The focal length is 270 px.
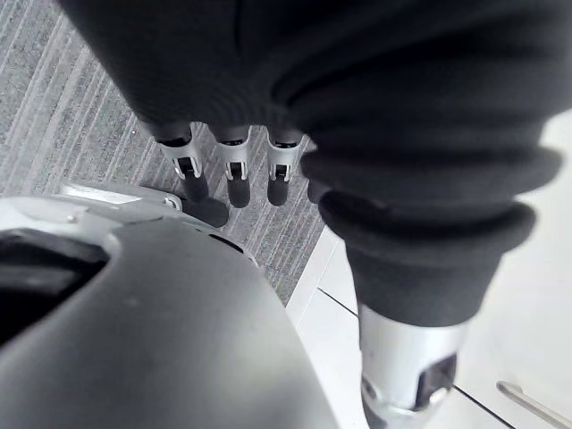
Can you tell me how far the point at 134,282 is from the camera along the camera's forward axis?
0.090 m

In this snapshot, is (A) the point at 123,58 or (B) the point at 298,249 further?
(B) the point at 298,249

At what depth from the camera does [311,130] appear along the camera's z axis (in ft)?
0.210

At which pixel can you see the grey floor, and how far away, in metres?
[53, 107], 0.451 metres

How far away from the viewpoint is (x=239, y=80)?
2.54 inches

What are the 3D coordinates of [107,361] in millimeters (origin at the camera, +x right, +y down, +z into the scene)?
(-45, 33, 64)

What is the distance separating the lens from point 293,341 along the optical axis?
15.1 cm

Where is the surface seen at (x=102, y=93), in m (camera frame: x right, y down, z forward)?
(-0.331, -0.219, 0.463)

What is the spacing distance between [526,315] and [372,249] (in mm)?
297

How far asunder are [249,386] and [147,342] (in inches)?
1.22

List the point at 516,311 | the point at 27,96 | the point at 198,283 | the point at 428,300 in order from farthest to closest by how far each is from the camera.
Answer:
the point at 27,96 → the point at 516,311 → the point at 198,283 → the point at 428,300

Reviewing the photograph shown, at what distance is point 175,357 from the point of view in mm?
71

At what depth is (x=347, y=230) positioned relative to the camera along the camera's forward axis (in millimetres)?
66

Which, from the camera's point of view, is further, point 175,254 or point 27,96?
point 27,96

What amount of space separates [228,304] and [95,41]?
0.084 m

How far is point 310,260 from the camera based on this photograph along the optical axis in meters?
0.628

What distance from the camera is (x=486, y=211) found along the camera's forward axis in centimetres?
5.3

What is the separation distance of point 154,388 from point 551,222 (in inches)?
14.13
